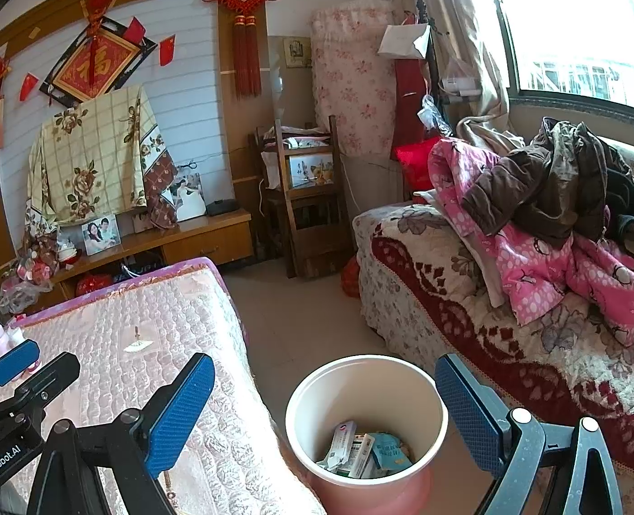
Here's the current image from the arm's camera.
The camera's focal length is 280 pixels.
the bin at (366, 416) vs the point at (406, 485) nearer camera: the point at (406, 485)
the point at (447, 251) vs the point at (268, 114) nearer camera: the point at (447, 251)
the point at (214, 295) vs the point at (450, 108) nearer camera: the point at (214, 295)
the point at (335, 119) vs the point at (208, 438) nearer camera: the point at (208, 438)
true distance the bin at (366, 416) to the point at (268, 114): 1.857 m
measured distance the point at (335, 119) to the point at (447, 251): 1.137 m
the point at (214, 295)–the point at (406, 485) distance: 0.621 m
